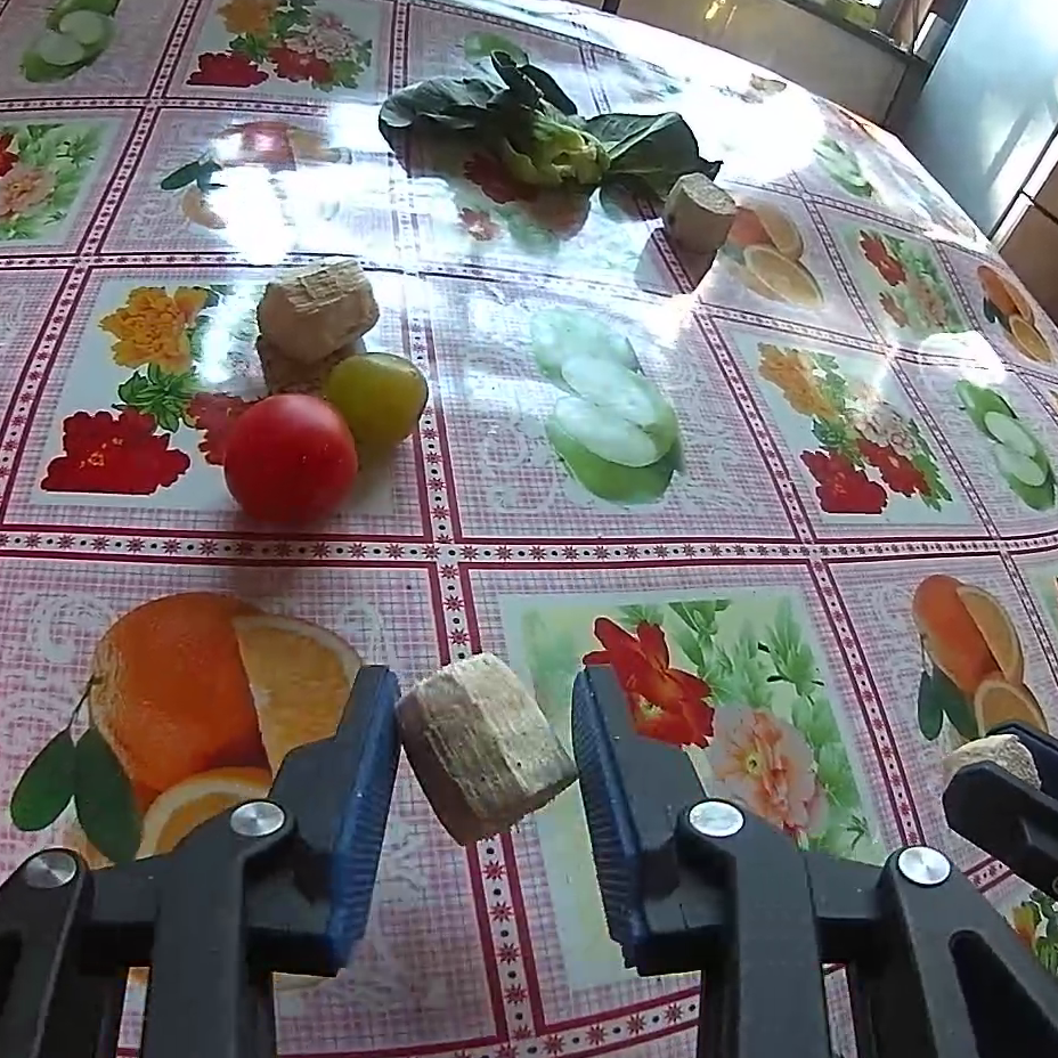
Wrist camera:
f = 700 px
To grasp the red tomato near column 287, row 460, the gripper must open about 32 millimeters.
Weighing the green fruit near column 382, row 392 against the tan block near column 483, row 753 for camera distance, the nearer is the tan block.
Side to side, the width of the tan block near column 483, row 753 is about 23 millimeters.
